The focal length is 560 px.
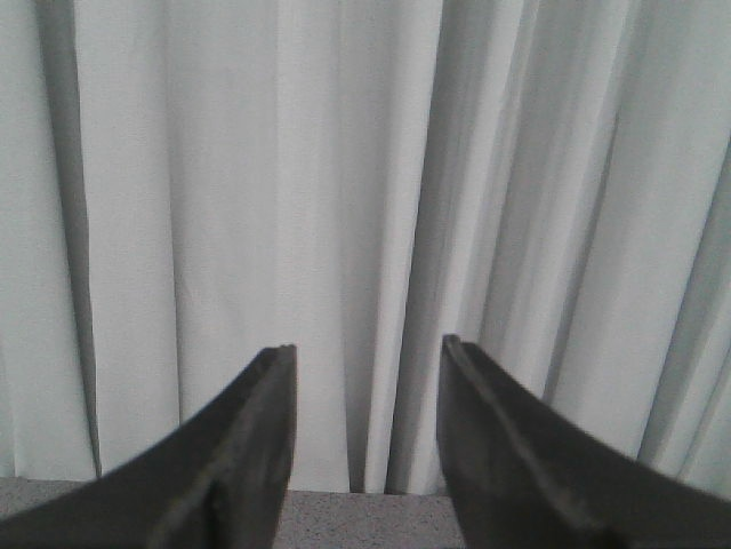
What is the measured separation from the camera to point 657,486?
66 mm

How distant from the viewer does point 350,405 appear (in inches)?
25.59

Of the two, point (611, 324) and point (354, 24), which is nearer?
point (354, 24)

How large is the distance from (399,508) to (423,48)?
0.496m

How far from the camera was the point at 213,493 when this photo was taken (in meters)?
0.069

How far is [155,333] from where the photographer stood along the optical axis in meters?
0.565

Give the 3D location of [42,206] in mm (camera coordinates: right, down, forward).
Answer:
(-300, -40, 523)

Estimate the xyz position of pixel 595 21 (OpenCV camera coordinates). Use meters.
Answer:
(0.222, -0.220, 0.546)

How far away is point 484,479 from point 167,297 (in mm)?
519

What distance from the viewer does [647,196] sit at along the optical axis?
61.6 centimetres

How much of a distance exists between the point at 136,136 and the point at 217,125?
7.7cm

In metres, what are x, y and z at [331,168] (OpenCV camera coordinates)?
(-0.033, -0.077, 0.538)

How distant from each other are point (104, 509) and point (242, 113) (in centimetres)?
51.7

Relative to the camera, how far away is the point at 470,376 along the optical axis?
10.0cm

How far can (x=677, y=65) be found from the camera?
0.583 meters

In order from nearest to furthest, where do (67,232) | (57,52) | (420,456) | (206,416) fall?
(206,416)
(57,52)
(67,232)
(420,456)

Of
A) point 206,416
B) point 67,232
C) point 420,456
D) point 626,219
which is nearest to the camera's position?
point 206,416

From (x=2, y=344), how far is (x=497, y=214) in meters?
0.518

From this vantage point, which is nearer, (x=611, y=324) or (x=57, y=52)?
(x=57, y=52)

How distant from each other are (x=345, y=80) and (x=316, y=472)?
17.19 inches

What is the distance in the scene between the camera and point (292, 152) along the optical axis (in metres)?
0.520

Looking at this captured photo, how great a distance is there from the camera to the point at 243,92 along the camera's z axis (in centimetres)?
54.0

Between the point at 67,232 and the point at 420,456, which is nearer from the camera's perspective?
the point at 67,232
